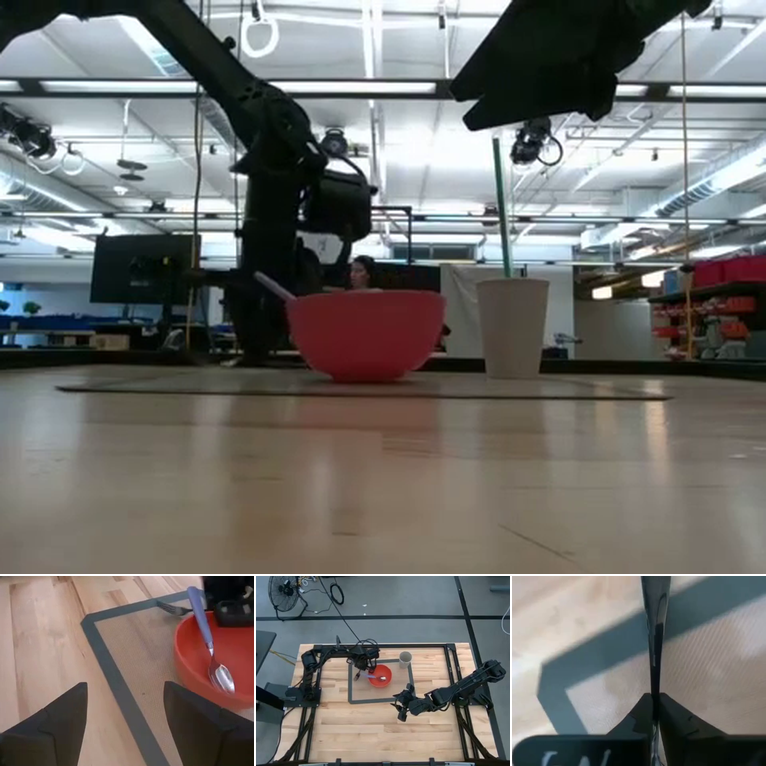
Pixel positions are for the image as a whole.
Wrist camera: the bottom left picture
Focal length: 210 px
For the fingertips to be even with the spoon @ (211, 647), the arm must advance 0.179 metres.
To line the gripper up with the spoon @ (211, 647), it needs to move 0.131 metres right.
